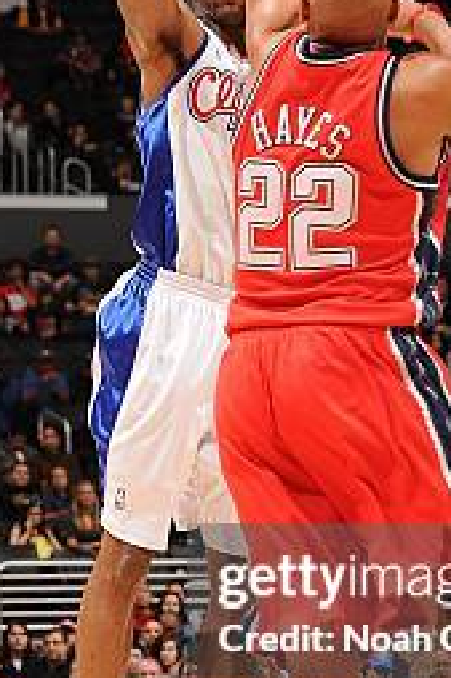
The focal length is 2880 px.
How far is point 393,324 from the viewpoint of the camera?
731 cm

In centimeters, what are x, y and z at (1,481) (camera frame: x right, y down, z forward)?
(-197, 125, 2540)

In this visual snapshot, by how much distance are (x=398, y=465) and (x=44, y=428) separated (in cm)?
1888

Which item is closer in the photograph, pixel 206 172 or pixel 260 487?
pixel 260 487

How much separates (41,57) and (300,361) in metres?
30.2

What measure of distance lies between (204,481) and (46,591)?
14465 mm

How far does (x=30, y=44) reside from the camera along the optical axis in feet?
122

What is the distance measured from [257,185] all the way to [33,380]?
66.7 feet

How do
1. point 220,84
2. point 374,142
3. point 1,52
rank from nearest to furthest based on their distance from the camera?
point 374,142
point 220,84
point 1,52

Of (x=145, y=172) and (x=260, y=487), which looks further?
(x=145, y=172)

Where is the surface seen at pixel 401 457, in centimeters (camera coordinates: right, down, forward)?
(44, 30, 721)

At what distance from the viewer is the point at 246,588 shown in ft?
27.4

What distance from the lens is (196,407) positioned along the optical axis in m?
8.91

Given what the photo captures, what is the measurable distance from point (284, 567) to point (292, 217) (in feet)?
2.90

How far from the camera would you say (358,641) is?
728cm

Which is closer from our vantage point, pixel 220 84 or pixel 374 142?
pixel 374 142

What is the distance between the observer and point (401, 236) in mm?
7313

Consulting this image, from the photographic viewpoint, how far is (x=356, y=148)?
721cm

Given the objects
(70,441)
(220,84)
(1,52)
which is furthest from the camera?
(1,52)

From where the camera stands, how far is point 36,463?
2607 cm

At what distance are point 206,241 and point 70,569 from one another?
1464 cm

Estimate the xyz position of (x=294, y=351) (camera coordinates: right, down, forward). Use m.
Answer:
(0.17, 0.03, 7.26)

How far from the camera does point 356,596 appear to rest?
728 cm
